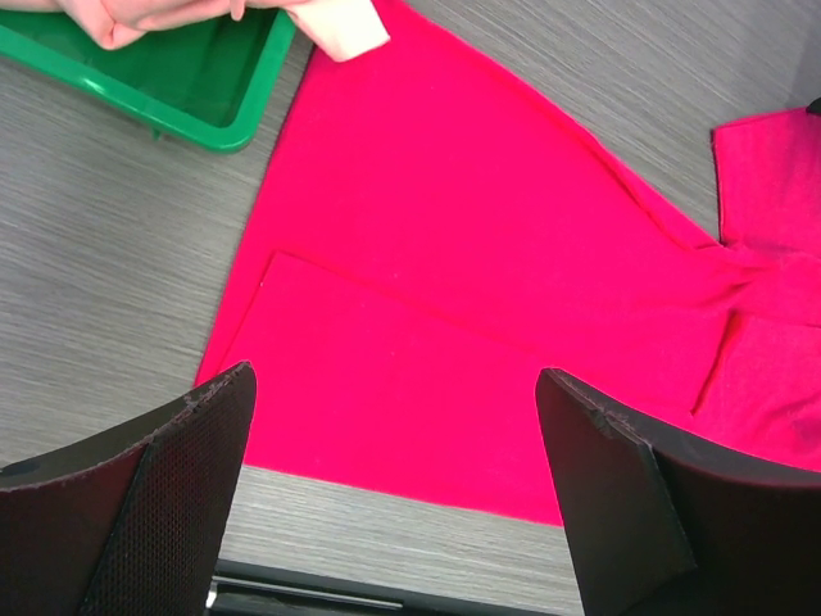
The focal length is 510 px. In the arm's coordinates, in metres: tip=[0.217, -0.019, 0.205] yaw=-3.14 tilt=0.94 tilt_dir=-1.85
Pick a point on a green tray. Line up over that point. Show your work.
Green tray: pixel (198, 82)
Spot straight below the gripper: (296, 340)
Gap right in the picture ≈ -0.061 m
Gap up in the picture ≈ 0.157 m
Picture right, in the arm's axes = (cos(yaw), sin(yaw)) = (cos(-3.14), sin(-3.14)) = (-1.000, -0.002)
Picture up, in the arm's axes = (-sin(yaw), cos(yaw)) = (0.002, -1.000)
Move = gap right · picture right + gap up · picture up = -0.061 · (-1.000, -0.002) + 0.157 · (0.002, -1.000) = (0.061, -0.157) m
Goal = tip + move = (0.217, -0.019) + (0.061, -0.157) = (0.278, -0.176) m
Distance to move = √(0.061² + (-0.157)²) = 0.168 m
Lined up before moving (within 0.02 m)? 0.168 ≥ 0.02, so no
